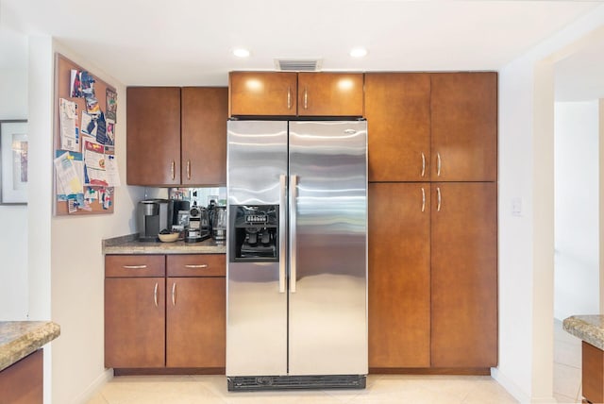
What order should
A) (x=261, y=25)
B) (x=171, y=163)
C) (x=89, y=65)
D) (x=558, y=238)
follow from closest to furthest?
(x=261, y=25) → (x=89, y=65) → (x=171, y=163) → (x=558, y=238)

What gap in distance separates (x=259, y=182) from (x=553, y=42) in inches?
75.8

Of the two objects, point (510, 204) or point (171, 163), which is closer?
point (510, 204)

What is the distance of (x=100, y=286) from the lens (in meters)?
2.64

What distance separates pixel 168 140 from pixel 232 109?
723 mm

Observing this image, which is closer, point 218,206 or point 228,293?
point 228,293

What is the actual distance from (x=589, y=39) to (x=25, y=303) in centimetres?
393

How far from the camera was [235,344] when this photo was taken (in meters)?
2.52

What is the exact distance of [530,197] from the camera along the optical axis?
2.34 metres

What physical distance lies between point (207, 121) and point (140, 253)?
3.75 ft

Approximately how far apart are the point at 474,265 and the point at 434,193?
1.96 feet

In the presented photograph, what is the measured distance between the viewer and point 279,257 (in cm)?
251

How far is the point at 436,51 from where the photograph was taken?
2.37 m

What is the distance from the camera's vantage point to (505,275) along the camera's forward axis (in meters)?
2.62

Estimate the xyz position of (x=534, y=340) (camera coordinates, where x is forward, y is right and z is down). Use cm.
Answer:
(232, 144, 85)

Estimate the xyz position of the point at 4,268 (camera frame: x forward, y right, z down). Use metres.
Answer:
(2.71, -2.15, 0.48)

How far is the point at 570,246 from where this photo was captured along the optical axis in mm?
3830

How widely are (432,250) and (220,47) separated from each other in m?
1.98

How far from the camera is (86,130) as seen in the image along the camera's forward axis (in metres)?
2.39

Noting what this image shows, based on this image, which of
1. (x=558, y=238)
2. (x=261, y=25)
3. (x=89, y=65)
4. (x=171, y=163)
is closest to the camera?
(x=261, y=25)

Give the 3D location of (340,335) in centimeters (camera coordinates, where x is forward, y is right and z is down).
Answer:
(253, 26, 90)

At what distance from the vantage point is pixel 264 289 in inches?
99.5

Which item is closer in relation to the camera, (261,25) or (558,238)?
(261,25)
